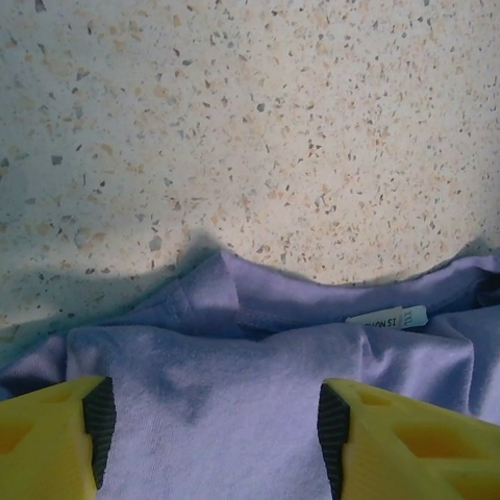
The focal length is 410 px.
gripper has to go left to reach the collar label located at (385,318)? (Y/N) N
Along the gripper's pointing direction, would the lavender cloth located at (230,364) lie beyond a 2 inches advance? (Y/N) N
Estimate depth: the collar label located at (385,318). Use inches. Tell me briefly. Roughly 7.5 inches.
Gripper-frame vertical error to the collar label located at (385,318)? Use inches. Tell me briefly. It's 1.7 inches down.
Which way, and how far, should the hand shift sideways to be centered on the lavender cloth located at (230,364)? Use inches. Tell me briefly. Something like 0.2 inches to the right.
